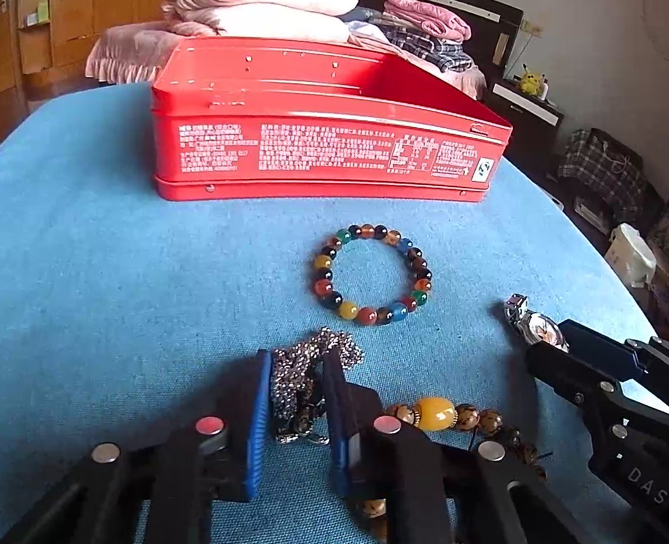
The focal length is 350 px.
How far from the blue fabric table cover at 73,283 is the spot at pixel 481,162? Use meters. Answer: 0.267m
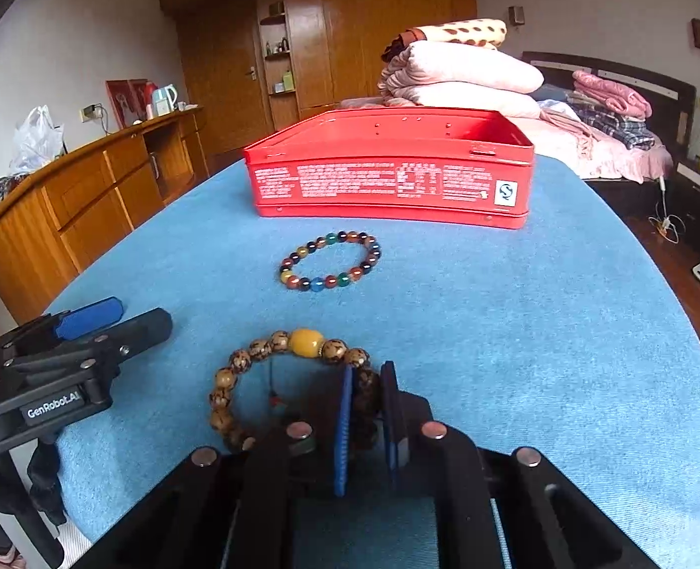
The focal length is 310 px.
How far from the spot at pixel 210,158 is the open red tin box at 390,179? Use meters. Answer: 2.513m
